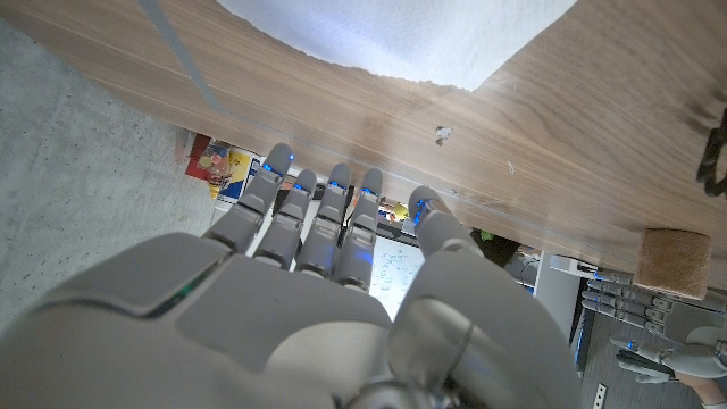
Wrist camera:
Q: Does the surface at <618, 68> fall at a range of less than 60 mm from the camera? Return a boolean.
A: false
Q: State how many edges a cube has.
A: 12 edges
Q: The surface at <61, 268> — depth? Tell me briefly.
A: It's roughly 482 mm from the lens.
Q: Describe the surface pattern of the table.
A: The table has a light brown wood-grain pattern with streaky lines.
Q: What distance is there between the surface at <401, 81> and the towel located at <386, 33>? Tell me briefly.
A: It's about 46 mm.
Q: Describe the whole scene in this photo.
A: A grey robotic hand with small blue lights near its fingertips reaches toward the edge of a wooden table. A white sheet with a ragged edge lies on the table, and a brown block-like item sits near the edge on the right. Another robotic hand is visible at the lower right, with assorted clutter and a grey floor in the background.
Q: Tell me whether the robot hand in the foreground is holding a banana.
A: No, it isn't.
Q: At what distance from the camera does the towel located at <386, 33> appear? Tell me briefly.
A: 154 mm, roughly.
